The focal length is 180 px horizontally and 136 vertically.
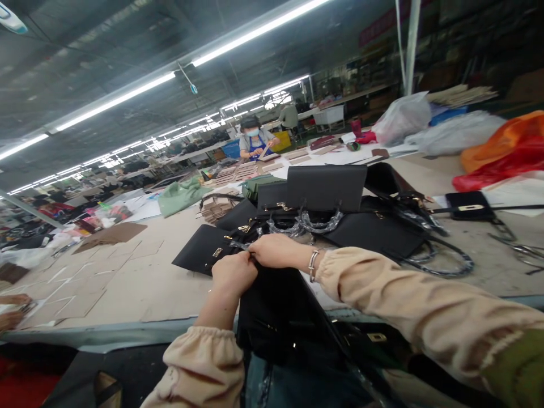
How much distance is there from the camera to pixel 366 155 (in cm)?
124.1

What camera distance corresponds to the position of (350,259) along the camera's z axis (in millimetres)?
256

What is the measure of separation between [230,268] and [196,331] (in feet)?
0.372

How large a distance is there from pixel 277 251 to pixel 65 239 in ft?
7.015

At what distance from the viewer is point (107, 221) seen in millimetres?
1330

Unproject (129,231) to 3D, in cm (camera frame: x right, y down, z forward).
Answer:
(-102.9, 26.6, 112.1)

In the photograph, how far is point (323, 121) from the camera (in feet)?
14.592

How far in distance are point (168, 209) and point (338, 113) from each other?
4591 millimetres

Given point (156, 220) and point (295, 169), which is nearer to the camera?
point (295, 169)

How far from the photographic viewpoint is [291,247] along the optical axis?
0.305 meters

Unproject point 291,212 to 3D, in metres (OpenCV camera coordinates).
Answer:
(0.069, 0.045, 0.662)

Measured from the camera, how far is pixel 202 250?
2.021 ft

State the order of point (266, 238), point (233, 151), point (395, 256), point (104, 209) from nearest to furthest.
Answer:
point (266, 238), point (395, 256), point (104, 209), point (233, 151)

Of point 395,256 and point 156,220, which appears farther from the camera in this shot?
point 156,220

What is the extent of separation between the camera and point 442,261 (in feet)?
1.632

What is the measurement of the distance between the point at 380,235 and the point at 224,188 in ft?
3.493

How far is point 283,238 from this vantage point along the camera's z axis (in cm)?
33.6

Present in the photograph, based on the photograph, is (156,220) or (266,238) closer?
(266,238)

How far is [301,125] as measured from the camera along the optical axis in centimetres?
521.4

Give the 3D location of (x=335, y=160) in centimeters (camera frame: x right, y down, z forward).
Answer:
(40.6, -37.0, 123.6)

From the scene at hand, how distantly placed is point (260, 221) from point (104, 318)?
726mm

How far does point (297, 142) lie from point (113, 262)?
5.319 metres

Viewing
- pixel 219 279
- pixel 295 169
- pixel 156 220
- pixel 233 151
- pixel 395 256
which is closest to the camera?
pixel 219 279
